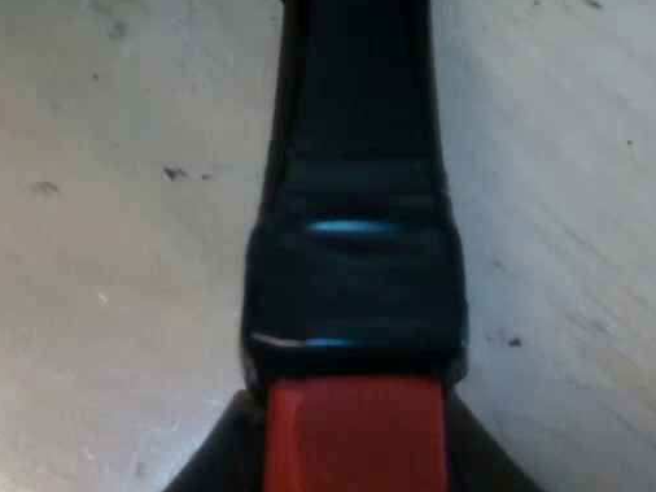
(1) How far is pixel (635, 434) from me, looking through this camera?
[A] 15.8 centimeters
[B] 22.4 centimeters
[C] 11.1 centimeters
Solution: A
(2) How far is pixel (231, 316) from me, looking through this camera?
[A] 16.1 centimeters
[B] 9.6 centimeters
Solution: A
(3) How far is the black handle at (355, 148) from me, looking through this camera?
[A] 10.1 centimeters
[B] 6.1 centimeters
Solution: A
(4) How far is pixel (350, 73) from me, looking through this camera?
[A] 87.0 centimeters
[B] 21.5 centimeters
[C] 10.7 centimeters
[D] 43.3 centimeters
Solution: C
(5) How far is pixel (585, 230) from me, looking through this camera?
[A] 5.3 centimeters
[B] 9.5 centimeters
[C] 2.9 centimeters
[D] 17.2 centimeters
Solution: D
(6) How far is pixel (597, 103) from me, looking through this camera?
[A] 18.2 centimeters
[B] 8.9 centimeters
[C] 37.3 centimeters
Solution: A
